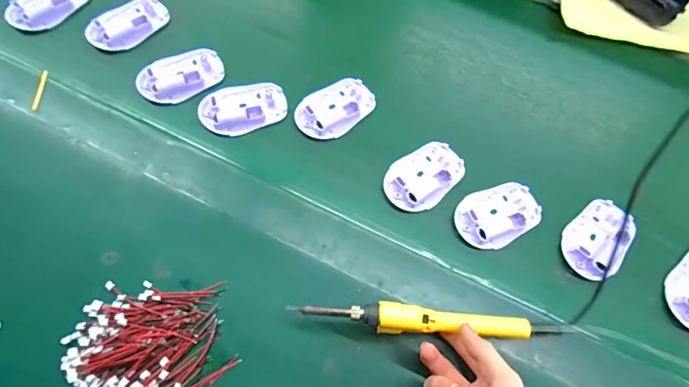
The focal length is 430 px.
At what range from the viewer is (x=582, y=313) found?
1.371 ft

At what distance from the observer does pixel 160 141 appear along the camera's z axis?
18.44 inches

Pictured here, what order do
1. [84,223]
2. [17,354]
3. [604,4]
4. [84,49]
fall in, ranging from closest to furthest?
[17,354] → [84,223] → [84,49] → [604,4]

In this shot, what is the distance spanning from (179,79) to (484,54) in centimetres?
37.2

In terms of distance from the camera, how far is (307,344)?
1.328ft

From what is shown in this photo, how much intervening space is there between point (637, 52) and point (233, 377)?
24.26 inches

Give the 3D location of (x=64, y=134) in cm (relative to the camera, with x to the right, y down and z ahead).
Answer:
(-30.2, -6.4, 45.8)

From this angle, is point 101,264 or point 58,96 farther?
point 58,96

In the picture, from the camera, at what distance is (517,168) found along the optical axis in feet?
1.618

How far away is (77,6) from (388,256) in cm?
48.0

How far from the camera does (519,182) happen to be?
484 mm

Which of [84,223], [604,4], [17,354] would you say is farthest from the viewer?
[604,4]

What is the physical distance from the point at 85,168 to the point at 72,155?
0.021m

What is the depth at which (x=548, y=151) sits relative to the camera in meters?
0.505

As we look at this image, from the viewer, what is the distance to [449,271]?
442mm

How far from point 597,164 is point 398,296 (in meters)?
0.283

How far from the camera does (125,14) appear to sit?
509 millimetres

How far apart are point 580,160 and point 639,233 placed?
9.8 cm

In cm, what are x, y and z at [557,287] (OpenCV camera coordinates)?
(21.3, 9.5, 43.8)

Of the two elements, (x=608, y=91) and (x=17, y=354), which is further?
(x=608, y=91)

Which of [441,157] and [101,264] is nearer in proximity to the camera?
[101,264]

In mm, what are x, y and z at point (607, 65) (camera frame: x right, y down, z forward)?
(332, -161, 554)

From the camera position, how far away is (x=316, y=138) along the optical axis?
0.487 meters
